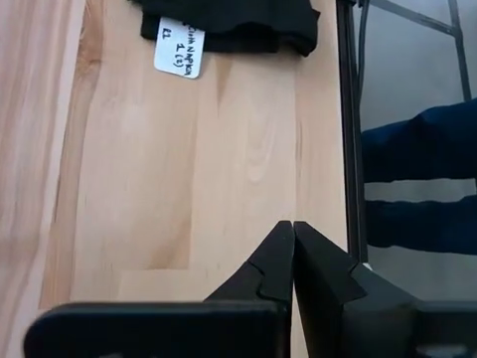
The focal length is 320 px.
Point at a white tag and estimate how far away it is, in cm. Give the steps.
Pixel: (181, 38)
Endpoints: (175, 73), (183, 23)
Size in pixels = √((183 - 175)² + (73 - 23)²) = 51 px
Actual size ≈ 4.2 cm
Depth = focal length × actual size / size in pixels = 320 × 4.2 / 51 = 26.4 cm
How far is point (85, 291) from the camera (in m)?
0.20
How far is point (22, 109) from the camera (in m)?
0.21
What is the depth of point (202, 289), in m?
0.23
